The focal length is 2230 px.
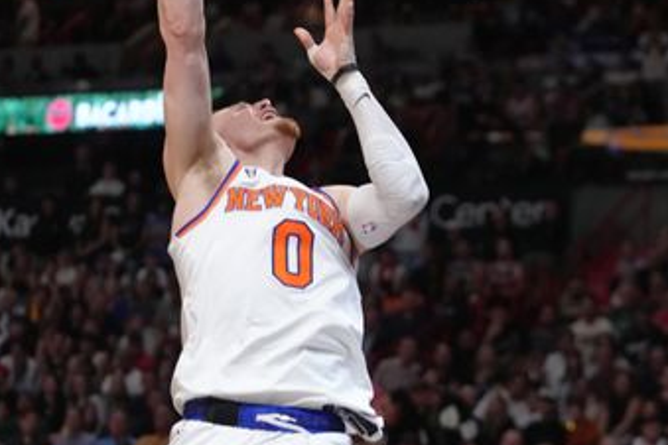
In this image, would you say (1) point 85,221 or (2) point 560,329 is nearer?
(2) point 560,329

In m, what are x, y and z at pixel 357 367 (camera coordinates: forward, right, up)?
(6.40, 0.07, -0.41)

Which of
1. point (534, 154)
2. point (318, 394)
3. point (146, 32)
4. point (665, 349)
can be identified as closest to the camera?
point (318, 394)

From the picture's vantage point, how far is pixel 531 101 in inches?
872

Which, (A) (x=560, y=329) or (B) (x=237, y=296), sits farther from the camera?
(A) (x=560, y=329)

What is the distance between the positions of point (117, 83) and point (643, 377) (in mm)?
9186

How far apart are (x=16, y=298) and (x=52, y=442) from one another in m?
3.72

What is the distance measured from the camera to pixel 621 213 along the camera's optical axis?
69.5 feet

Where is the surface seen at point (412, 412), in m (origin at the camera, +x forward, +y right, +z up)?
(18.11, 0.64, -1.54)

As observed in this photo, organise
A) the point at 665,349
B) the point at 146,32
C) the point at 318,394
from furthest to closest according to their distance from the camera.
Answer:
the point at 146,32 > the point at 665,349 > the point at 318,394

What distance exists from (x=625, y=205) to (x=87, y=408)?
5544 millimetres

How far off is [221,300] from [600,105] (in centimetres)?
1575

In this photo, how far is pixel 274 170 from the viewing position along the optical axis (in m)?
6.79

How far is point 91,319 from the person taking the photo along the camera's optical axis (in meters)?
21.4

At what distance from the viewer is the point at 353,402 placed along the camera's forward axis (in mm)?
6287

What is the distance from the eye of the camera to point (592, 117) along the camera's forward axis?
21.7 meters

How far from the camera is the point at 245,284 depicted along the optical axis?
628cm

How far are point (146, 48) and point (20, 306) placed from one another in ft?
15.7

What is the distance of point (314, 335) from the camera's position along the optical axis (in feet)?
20.6

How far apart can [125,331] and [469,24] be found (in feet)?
18.8

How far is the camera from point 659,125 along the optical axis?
21.2m

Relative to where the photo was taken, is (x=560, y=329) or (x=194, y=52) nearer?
(x=194, y=52)

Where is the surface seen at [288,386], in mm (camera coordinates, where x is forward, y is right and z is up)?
(6179, -125, -455)
